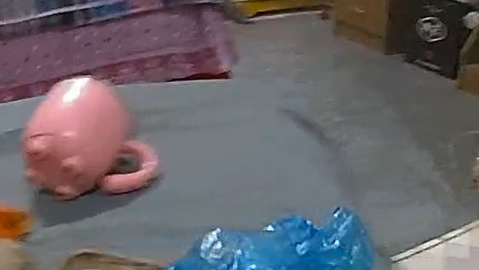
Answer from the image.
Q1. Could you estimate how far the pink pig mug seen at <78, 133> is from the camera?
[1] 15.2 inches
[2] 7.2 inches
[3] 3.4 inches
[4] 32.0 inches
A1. 1

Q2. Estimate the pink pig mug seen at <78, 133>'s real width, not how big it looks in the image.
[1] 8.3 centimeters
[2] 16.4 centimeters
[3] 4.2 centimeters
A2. 1

